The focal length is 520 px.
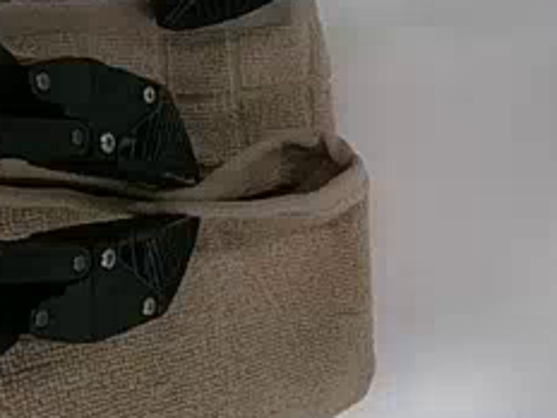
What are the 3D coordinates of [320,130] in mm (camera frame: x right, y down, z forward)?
(19, -34, 224)

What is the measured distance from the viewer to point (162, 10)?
20.1cm

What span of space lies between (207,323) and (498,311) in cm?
20.7

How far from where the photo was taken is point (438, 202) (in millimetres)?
305

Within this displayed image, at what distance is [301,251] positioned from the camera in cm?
23.4

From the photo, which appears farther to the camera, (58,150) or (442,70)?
(442,70)

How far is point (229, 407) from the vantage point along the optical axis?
0.737 feet

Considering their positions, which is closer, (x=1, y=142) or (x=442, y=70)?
(x=1, y=142)

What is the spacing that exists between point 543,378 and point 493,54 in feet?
0.768

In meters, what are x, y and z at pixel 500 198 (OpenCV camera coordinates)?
(0.146, -0.007, 0.323)

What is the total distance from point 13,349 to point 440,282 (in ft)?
0.728

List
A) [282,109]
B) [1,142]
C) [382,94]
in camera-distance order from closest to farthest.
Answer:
[1,142] < [282,109] < [382,94]

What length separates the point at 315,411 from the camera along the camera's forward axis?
0.797 ft

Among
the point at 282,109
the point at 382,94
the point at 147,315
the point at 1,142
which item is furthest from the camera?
the point at 382,94

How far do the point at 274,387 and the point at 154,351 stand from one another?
0.055 m

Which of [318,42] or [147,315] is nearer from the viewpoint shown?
[147,315]

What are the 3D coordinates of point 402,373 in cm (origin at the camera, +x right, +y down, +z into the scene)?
(7.4, 9.9, 30.7)

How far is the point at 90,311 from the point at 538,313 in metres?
0.308

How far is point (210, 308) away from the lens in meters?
0.222

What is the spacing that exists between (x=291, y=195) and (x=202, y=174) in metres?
0.040

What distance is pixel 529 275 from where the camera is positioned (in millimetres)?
339

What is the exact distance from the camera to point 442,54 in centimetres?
29.7

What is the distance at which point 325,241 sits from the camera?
0.235 metres
